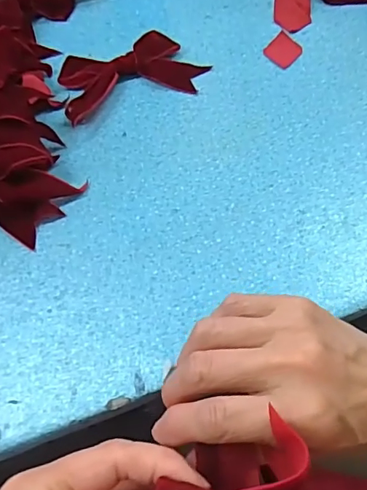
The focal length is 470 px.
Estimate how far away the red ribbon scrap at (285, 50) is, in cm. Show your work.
Endpoints: (293, 40), (272, 62)
Actual span: about 3.1 cm
Span in the image = sqrt((293 - 272)^2 + (62 - 40)^2) = 30 px
Depth = focal length * actual span / span in the image = 470 * 3.1 / 30 = 48.6 cm
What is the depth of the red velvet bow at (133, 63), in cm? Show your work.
Endpoints: (65, 106), (211, 68)
Actual span: about 14.6 cm
Span in the image = sqrt((211 - 65)^2 + (106 - 68)^2) = 151 px
Depth = focal length * actual span / span in the image = 470 * 14.6 / 151 = 45.4 cm
